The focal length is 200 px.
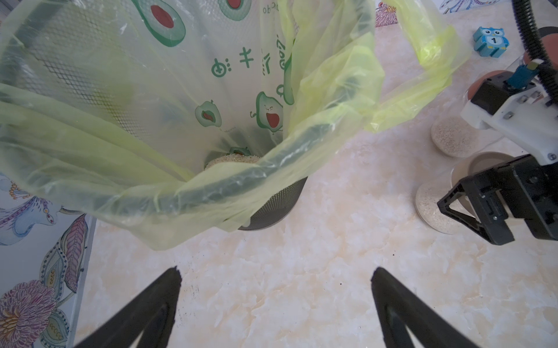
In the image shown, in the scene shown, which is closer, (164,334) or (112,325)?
(112,325)

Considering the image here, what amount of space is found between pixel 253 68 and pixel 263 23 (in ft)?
0.171

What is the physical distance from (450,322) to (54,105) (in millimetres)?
475

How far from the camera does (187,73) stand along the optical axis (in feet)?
0.767

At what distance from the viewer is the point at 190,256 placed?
12.86 inches

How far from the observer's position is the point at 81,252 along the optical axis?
1.264 feet

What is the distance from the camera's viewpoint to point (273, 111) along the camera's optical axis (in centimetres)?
30.2

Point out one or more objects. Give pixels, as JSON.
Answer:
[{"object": "bin", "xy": [278, 202]}]

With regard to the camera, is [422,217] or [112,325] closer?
[112,325]

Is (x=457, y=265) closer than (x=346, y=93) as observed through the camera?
No

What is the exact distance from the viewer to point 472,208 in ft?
0.699

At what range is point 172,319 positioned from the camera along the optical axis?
8.8cm

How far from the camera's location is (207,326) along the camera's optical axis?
290 millimetres

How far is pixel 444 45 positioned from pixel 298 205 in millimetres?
259

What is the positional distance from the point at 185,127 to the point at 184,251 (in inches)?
7.74

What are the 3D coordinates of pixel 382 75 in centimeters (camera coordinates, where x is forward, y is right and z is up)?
(10.2, 5.5, 4.6)

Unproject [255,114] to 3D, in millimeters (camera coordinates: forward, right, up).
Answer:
(303, -32, 80)

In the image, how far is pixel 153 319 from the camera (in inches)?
2.98
